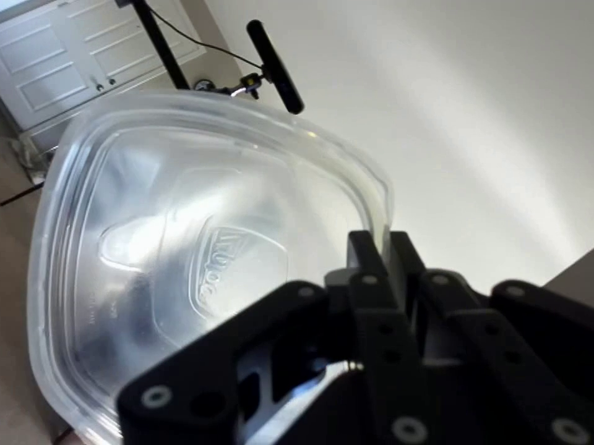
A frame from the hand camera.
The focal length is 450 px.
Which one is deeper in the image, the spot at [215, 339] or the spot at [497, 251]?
The spot at [497, 251] is the farther one.
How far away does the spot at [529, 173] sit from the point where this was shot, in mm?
Its depth is about 591 millimetres.
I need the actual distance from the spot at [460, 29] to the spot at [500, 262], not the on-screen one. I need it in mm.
It comes to 348 millimetres.
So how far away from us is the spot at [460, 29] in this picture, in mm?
605 millimetres, roughly.
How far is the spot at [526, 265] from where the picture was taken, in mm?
Around 659 millimetres.
